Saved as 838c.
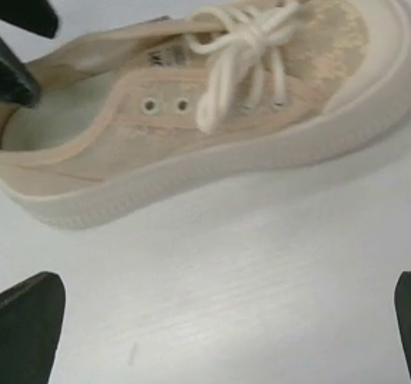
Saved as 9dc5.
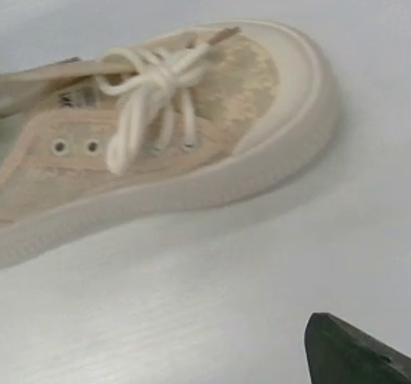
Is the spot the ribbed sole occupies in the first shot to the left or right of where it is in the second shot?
right
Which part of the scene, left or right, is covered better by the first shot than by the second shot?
left
